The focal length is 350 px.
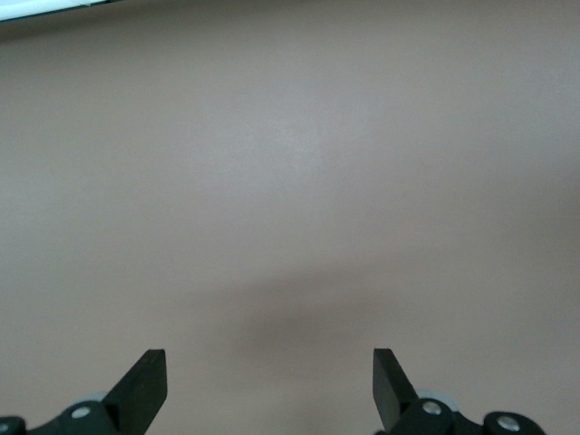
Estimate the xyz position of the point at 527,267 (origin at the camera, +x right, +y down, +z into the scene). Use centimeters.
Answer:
(41.2, 8.1, 61.0)

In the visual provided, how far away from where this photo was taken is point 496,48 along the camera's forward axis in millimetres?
581

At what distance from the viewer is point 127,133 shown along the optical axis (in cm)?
59.9

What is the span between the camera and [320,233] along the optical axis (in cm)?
60.9

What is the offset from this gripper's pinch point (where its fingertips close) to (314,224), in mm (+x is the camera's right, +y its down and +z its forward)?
(47, -57, 444)

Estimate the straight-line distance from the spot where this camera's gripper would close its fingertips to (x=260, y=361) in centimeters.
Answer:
50.3

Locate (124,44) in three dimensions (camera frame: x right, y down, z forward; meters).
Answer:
(-0.284, -0.298, 0.587)

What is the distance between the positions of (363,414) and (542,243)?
0.439 meters

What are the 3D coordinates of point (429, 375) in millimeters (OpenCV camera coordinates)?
(245, 277, 627)

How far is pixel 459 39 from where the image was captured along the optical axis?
0.581 metres

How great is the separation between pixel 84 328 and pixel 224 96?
481 millimetres

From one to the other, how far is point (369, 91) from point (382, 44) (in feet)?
0.259

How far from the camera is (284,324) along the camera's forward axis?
2.043 ft

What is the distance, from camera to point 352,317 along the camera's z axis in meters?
0.620

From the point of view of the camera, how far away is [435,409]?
0.332 feet

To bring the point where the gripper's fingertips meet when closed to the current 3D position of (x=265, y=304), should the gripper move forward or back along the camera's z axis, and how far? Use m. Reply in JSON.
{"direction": "forward", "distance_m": 0.456}

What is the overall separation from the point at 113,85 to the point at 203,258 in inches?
13.07

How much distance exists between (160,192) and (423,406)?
579 millimetres

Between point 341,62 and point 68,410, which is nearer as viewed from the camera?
point 68,410

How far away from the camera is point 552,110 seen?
1.931ft

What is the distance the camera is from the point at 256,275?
0.616 metres

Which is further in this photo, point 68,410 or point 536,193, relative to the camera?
point 536,193

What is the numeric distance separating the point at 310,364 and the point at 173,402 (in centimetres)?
26.0

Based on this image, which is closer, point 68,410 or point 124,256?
point 68,410

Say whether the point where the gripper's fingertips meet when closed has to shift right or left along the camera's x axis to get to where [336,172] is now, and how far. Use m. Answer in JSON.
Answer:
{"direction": "right", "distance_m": 0.085}
